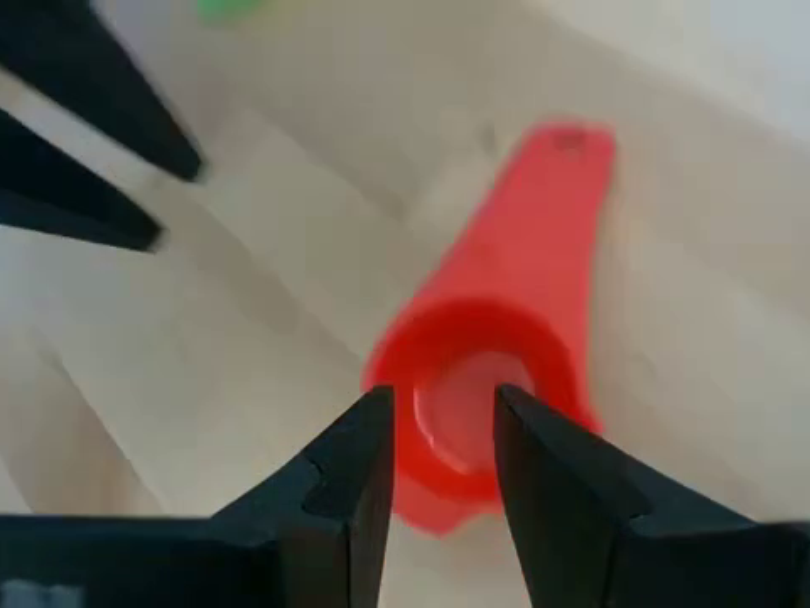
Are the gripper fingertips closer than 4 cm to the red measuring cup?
no

